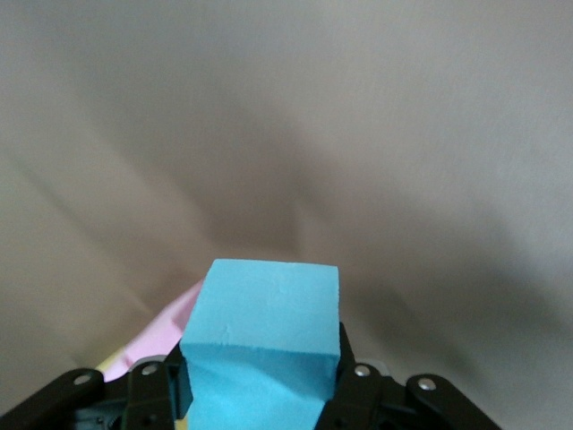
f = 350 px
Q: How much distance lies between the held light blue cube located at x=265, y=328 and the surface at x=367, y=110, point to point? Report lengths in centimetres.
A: 16.0 cm
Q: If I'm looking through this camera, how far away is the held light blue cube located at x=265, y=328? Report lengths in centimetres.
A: 13.5 cm
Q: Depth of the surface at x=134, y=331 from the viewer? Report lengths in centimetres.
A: 34.3 cm
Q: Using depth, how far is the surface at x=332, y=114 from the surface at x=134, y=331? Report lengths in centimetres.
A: 28.0 cm
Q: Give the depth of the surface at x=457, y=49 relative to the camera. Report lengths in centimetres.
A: 20.7 cm
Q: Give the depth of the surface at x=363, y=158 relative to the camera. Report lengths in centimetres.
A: 24.0 cm
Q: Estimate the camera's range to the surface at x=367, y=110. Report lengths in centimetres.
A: 22.9 cm
